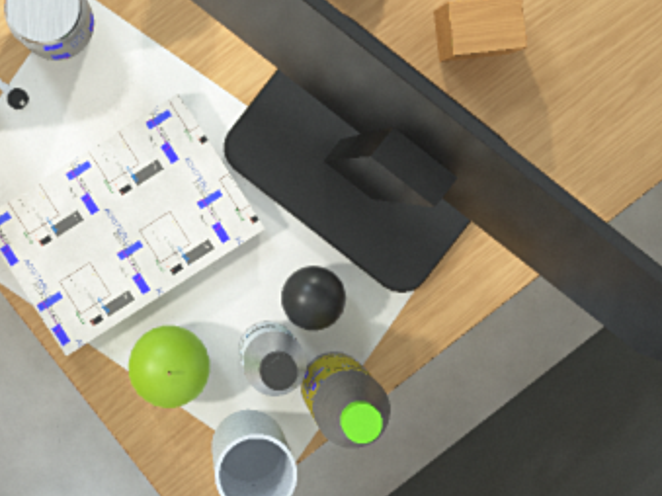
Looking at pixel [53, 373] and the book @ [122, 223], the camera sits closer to the book @ [122, 223].
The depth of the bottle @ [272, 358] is 99.0 cm.
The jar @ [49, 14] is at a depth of 96.4 cm.
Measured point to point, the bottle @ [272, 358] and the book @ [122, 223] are 19.0 cm apart.
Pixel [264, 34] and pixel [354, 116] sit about 10.2 cm from each other.
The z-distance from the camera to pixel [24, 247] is 106.1 cm.
